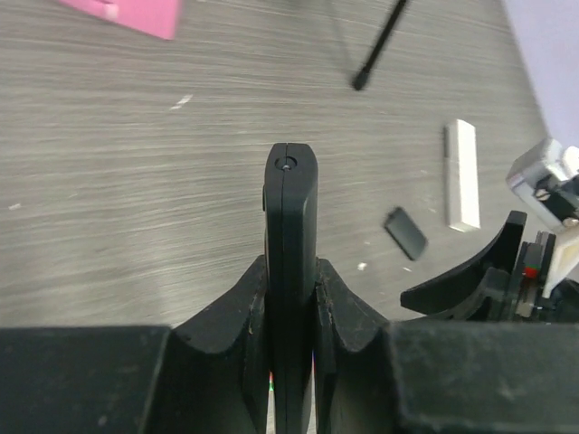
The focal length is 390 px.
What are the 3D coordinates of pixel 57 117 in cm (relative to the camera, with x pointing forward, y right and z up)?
(30.4, -18.0, 7.8)

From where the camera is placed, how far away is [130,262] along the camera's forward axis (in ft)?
0.99

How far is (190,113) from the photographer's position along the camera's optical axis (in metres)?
0.36

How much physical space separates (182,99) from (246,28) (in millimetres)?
123

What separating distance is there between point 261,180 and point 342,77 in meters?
0.19

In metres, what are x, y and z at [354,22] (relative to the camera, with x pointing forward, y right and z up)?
(0.510, 0.085, 0.257)

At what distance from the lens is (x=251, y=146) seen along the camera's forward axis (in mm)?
383

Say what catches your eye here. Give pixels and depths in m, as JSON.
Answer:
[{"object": "remote control", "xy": [291, 208], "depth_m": 0.087}]

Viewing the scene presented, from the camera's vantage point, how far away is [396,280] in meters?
0.43

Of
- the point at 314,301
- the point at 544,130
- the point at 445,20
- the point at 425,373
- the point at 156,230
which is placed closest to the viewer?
the point at 425,373

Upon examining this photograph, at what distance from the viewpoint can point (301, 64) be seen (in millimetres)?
444

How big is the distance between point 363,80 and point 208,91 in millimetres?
192

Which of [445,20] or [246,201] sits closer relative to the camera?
[246,201]

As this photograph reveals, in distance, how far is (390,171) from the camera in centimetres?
47.1

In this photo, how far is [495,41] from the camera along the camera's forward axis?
0.69 meters

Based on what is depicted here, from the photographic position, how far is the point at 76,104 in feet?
1.03

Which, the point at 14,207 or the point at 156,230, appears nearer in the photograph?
the point at 14,207

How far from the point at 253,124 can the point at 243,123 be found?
0.036ft
